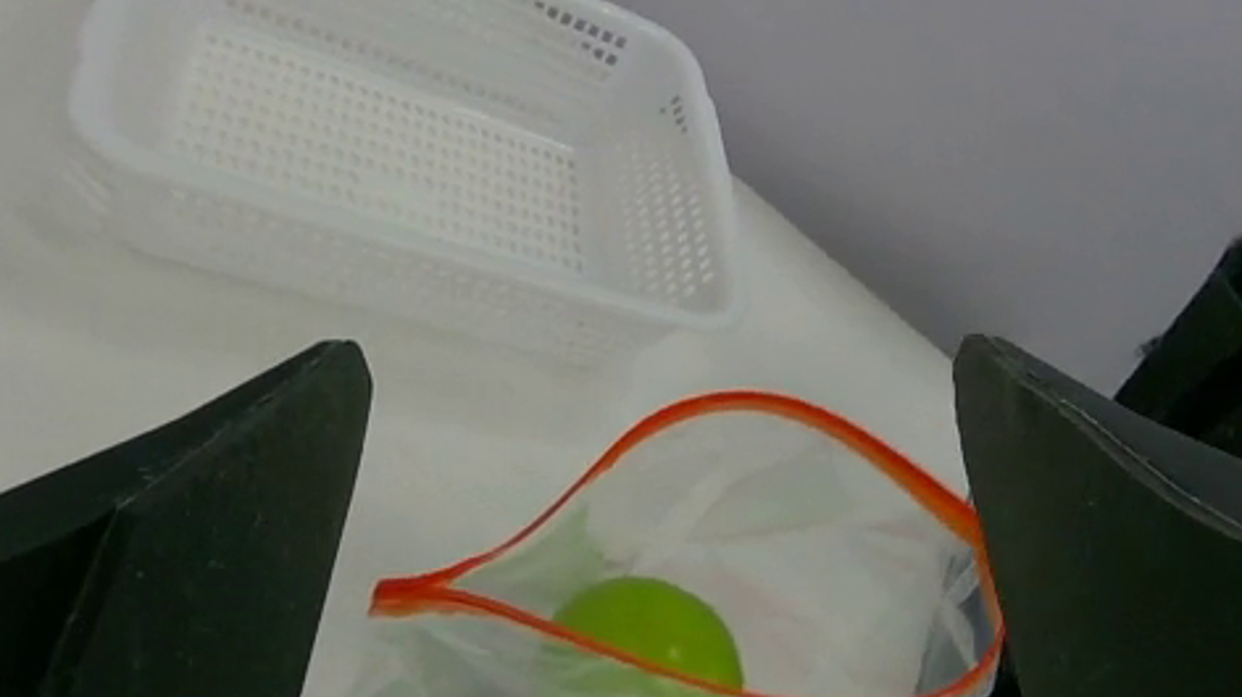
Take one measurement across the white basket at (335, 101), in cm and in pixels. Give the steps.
Actual span ≈ 34.8 cm
Edges: (93, 11), (736, 266)
Span in the image = sqrt((736 - 93)^2 + (266 - 11)^2) = 692 px
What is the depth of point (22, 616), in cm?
7.0
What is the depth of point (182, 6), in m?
0.601
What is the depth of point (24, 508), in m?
0.084
